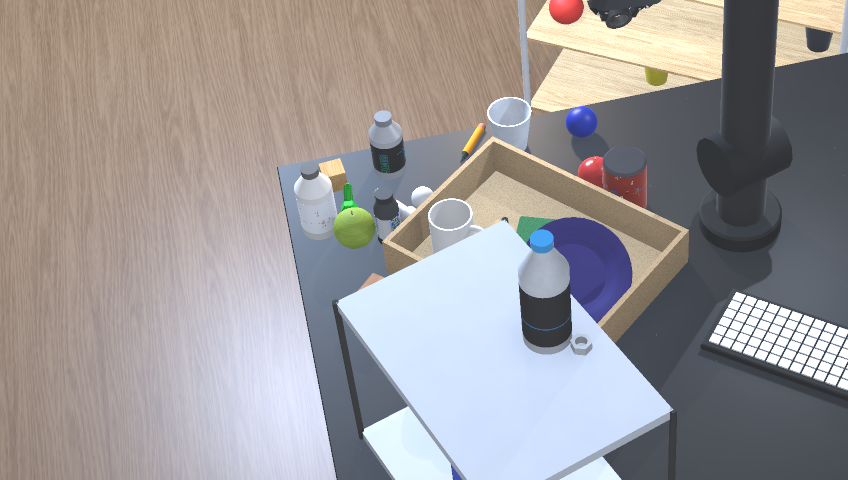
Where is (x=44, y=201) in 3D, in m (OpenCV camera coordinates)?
(-0.922, -0.094, 4.075)

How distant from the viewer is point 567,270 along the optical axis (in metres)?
2.166

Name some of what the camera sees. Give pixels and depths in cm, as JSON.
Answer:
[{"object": "block", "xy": [334, 173], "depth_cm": 292.7}, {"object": "can", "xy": [626, 174], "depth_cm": 276.2}]

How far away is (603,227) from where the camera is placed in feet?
8.966

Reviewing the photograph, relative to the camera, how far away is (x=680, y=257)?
2731mm

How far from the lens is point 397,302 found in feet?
7.674

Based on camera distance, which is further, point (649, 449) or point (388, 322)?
point (649, 449)

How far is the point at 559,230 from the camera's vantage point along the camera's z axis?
107.64 inches

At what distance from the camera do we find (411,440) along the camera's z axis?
2.547m

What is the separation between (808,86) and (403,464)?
1076 mm

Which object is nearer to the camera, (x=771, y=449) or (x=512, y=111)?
(x=771, y=449)

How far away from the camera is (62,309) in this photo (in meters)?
3.826

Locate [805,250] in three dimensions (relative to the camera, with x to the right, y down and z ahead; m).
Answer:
(0.627, 0.017, 2.758)

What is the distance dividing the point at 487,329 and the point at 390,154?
69.8cm

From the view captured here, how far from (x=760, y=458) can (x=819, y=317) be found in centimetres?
28.4

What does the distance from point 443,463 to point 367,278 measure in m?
0.417

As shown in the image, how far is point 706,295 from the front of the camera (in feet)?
8.897

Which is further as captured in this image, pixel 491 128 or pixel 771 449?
pixel 491 128
